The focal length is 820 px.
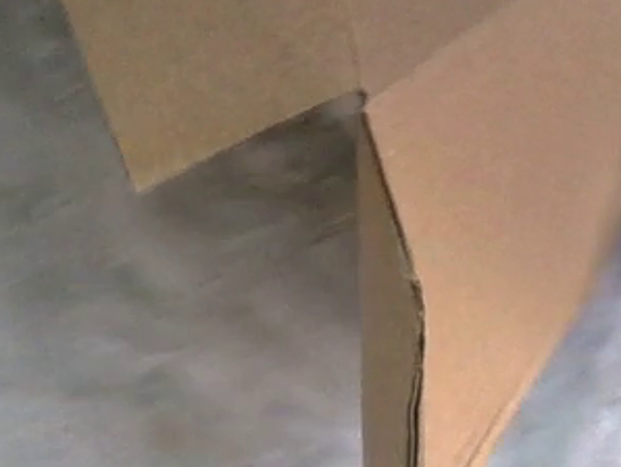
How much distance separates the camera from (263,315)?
0.249m

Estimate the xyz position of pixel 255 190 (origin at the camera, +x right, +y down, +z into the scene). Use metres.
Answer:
(-0.015, -0.012, 0.231)

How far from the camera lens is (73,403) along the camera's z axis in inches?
8.24

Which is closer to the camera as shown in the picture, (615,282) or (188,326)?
(188,326)

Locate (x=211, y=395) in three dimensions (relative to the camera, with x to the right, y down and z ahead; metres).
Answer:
(-0.029, 0.048, 0.243)

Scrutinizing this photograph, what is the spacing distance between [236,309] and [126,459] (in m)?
0.051

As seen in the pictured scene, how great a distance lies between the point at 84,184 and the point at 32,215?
0.014 m

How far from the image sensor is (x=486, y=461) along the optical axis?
15.49 inches

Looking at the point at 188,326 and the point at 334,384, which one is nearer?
the point at 188,326

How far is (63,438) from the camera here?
210 millimetres

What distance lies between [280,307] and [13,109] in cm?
10.5

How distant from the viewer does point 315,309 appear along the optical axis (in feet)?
0.873

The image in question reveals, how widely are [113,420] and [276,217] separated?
0.234 feet

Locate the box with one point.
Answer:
(524, 84)

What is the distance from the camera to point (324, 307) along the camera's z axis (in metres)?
0.268

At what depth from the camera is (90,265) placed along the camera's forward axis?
0.660ft

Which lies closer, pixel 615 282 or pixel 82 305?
pixel 82 305

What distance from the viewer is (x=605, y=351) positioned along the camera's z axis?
470 mm
